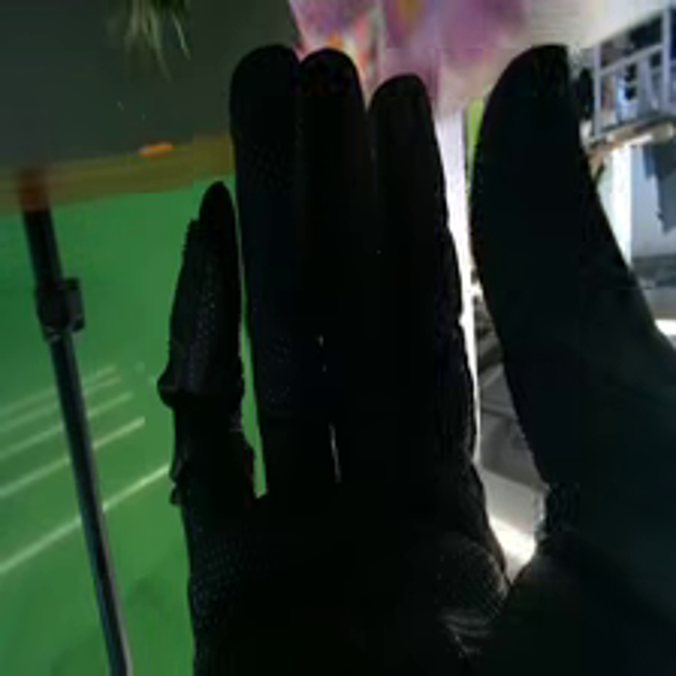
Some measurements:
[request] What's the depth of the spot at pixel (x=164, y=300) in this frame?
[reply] 44.7 inches
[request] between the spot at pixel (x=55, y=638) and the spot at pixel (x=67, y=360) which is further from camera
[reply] the spot at pixel (x=55, y=638)
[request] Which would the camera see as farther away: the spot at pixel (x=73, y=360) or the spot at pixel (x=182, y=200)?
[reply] the spot at pixel (x=182, y=200)
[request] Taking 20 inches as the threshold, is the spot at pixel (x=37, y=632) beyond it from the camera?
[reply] yes
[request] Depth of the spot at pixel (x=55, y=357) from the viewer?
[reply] 13.6 inches
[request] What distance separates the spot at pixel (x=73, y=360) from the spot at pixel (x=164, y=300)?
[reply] 33.1 inches
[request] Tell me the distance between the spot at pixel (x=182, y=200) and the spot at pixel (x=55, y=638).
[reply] 32.6 inches
